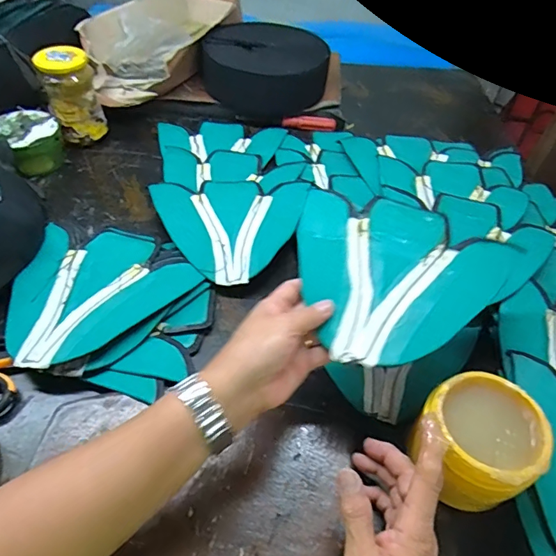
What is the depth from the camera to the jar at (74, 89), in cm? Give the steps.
Edge pixels: (54, 45), (92, 144)
Actual size parallel to the image plane ≈ 16.1 cm
Size in the image = √((92 − 54)² + (144 − 45)²) = 106 px
Focal length ≈ 450 px
Depth = focal length × actual size / size in the image = 450 × 16.1 / 106 = 68.3 cm
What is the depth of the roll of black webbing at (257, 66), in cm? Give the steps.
Edge pixels: (200, 72), (328, 72)
Actual size parallel to the image plane ≈ 22.3 cm
Size in the image = 328 − 200 = 128 px
Depth = focal length × actual size / size in the image = 450 × 22.3 / 128 = 78.4 cm
